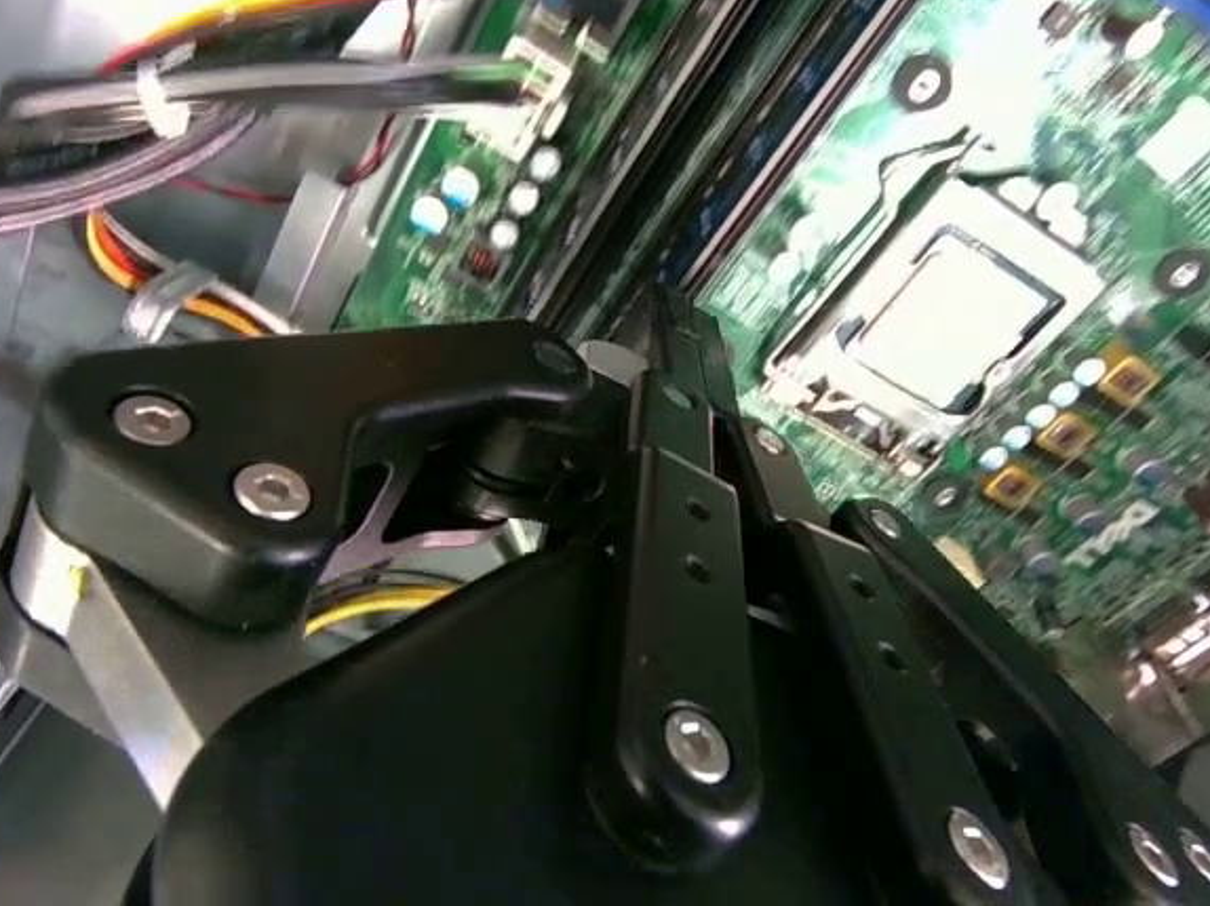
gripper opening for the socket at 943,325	65mm.
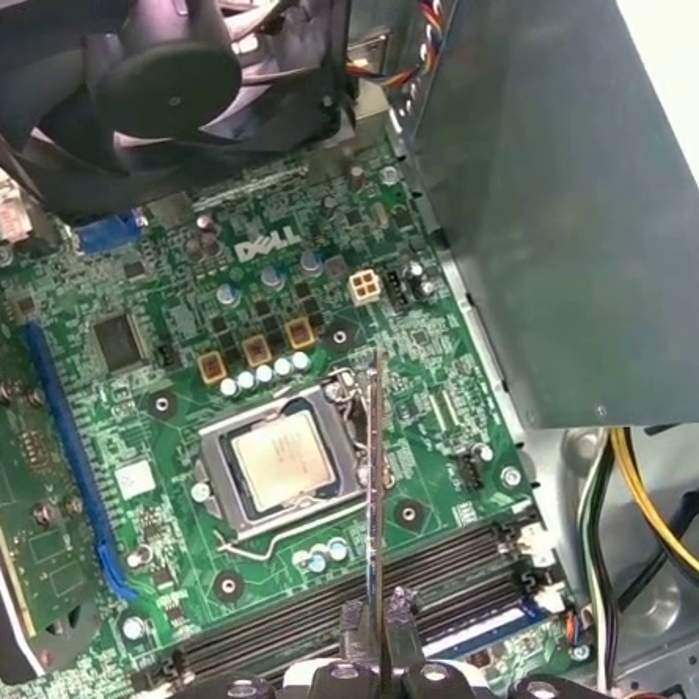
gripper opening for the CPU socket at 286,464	56mm.
